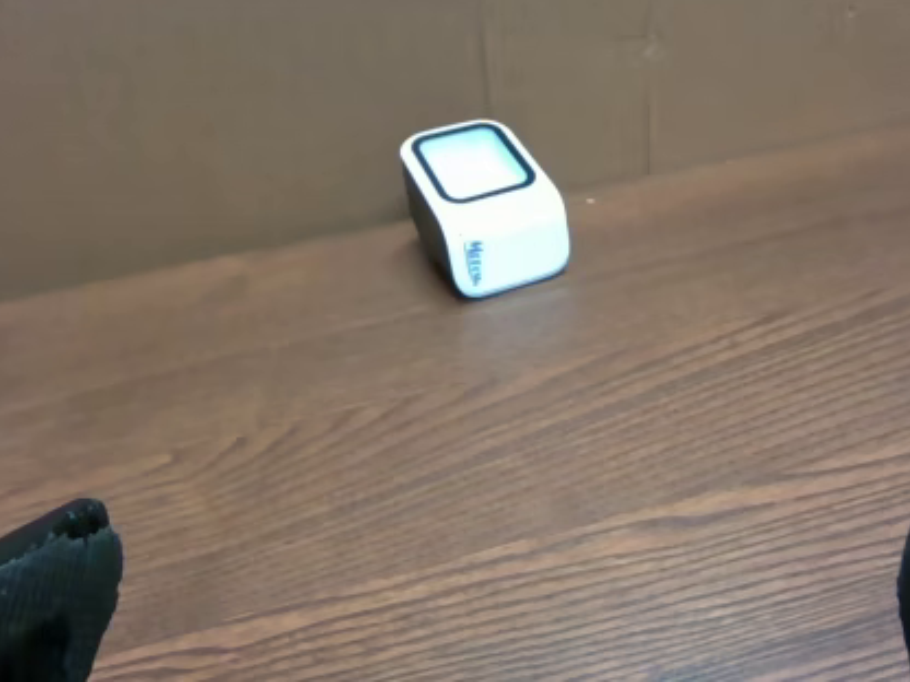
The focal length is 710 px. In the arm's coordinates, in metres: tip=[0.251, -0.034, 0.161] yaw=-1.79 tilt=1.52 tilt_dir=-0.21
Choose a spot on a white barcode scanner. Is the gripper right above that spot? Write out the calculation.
White barcode scanner: at (486, 200)
Where the gripper would land: below the picture
Error right in the picture ≈ 0.001 m
Error up in the picture ≈ 0.385 m
Picture right, in the arm's axes = (cos(yaw), sin(yaw)) = (cos(-1.79), sin(-1.79)) = (-0.217, -0.976)
Picture up, in the arm's axes = (-sin(yaw), cos(yaw)) = (0.976, -0.217)
Move = error right × picture right + error up × picture up = 0.001 × (-0.217, -0.976) + 0.385 × (0.976, -0.217) = (0.376, -0.085) m
Goal = tip + move = (0.251, -0.034) + (0.376, -0.085) = (0.627, -0.119) m
Distance to move = √(0.376² + (-0.085)²) = 0.385 m
Lined up (within 0.02 m)? 0.385 ≥ 0.02, so no
